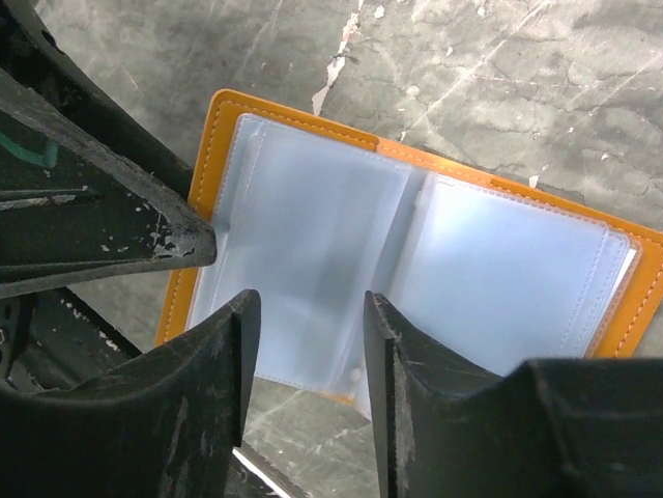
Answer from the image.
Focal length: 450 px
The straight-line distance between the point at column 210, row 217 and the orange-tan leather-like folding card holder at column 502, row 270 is 4 inches.
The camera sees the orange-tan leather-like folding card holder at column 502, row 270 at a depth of 6 inches.
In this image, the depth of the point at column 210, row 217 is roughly 6 inches.
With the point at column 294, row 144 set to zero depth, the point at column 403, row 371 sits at -3 inches.
